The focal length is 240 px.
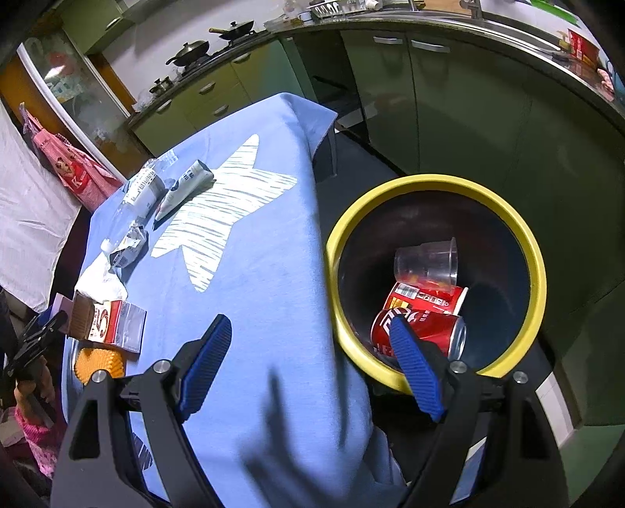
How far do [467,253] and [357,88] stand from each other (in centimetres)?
102.8

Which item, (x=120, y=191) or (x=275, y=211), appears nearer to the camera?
(x=275, y=211)

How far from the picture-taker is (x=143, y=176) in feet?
1.021

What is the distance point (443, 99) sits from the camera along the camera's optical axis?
0.512m

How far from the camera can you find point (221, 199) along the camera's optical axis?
0.274 m

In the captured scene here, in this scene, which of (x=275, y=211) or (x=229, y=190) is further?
(x=229, y=190)

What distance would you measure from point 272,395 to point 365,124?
1286mm

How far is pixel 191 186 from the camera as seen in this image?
0.955 ft

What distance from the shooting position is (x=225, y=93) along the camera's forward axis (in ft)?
4.551

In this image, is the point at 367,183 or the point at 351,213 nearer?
the point at 351,213

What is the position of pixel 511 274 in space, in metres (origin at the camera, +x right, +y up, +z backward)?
(0.226, -0.020, -0.199)

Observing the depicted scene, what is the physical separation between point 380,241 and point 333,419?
0.730 feet

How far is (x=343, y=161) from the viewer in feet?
4.330

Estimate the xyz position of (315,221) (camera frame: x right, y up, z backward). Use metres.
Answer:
(0.006, 0.031, -0.216)

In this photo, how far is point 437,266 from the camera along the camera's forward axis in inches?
11.73

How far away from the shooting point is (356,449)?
0.405 ft

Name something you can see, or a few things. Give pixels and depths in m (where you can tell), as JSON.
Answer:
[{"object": "red paper tub", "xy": [426, 299], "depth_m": 0.299}, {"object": "yellow-rimmed bin", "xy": [539, 274]}, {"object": "clear cup", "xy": [430, 262]}, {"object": "red can", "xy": [422, 332]}]

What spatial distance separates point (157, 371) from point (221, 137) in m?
0.395
